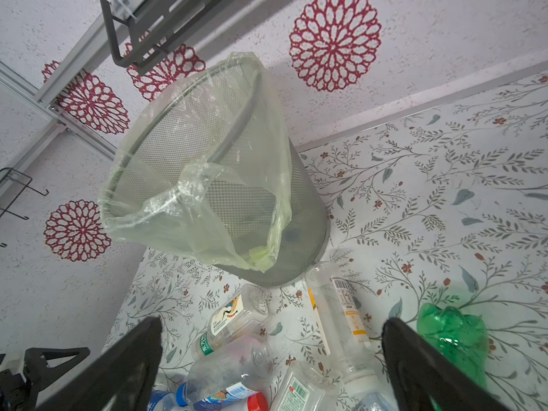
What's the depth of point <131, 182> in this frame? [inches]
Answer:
13.6 inches
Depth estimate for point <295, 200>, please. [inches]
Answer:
12.6 inches
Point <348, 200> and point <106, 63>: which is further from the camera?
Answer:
Point <106, 63>
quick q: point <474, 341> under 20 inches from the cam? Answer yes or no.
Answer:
Yes
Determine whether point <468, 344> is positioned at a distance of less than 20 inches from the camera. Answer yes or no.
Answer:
Yes
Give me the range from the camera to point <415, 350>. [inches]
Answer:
2.9 inches
